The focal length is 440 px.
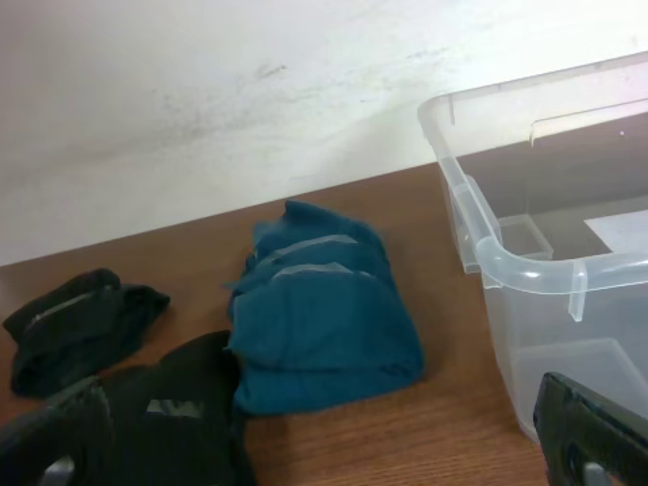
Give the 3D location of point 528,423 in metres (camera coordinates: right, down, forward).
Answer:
(0.115, 0.101, 0.242)

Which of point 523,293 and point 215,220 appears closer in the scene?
point 523,293

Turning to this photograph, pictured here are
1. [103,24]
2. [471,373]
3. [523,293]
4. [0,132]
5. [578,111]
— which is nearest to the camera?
[523,293]

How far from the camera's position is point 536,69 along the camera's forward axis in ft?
1.846

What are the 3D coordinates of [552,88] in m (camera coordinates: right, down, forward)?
(0.198, -0.134, 0.375)

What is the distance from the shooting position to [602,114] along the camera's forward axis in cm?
38.5

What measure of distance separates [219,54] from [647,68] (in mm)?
452

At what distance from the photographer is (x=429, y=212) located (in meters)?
0.501

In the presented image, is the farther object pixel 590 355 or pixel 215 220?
pixel 215 220

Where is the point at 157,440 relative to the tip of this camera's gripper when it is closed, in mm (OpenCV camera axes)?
(-90, 74, 142)

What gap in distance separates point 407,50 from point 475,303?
1.145 feet

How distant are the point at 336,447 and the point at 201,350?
0.402 feet

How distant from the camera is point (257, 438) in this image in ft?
0.965

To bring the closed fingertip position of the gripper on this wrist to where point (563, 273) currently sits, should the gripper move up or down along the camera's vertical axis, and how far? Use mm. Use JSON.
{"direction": "up", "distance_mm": 23}

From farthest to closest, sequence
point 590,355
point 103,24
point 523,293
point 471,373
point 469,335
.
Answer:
1. point 103,24
2. point 469,335
3. point 471,373
4. point 590,355
5. point 523,293

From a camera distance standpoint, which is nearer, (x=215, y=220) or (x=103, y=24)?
(x=103, y=24)

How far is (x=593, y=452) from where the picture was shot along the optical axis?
0.251 feet

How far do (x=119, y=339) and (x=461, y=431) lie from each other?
303 mm

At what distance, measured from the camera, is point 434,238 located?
452 millimetres

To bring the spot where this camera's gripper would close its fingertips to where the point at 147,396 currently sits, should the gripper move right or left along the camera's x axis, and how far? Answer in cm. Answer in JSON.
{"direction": "left", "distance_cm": 10.8}

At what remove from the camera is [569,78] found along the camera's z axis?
0.372 meters

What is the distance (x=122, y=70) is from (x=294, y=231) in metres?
0.338

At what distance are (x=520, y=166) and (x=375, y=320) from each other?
0.756 feet

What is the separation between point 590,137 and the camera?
0.395m

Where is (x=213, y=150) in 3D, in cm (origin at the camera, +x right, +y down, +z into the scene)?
(-15.1, -12.7, 60.4)

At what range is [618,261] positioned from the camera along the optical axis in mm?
163

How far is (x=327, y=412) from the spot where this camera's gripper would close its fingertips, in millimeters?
219
